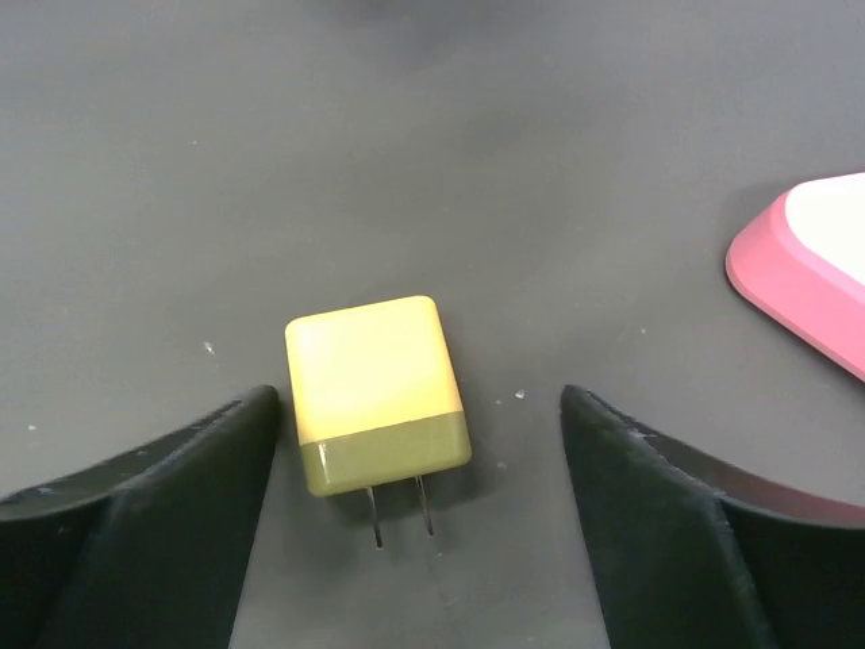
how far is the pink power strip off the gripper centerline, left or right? 10.6 centimetres right to line up with the pink power strip.
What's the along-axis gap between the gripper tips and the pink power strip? About 2.8 centimetres, forward only.
